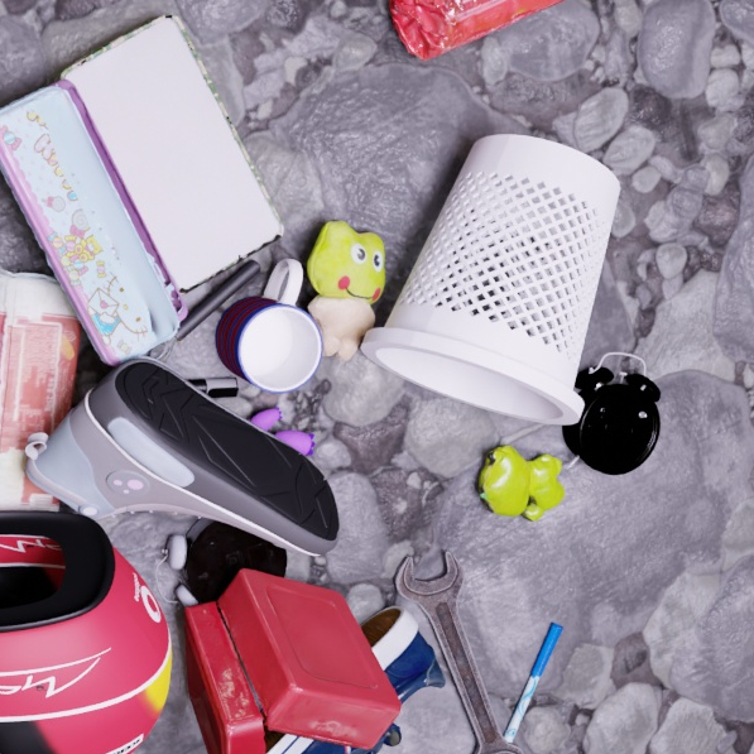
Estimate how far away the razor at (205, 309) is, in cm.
100.2
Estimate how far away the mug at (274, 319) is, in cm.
99.7
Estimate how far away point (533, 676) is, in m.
1.19
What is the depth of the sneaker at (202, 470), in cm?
96.8
